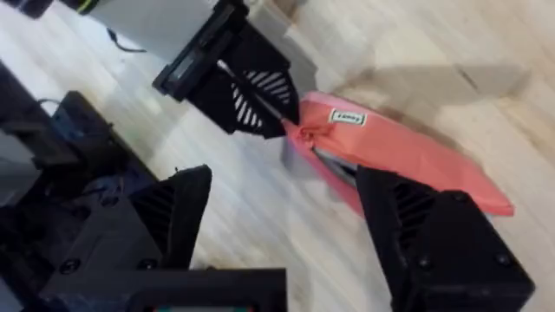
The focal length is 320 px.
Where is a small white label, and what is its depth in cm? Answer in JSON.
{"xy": [340, 116], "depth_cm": 32.8}
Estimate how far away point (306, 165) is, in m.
0.401
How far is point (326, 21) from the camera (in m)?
0.359
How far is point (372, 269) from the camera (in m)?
0.405
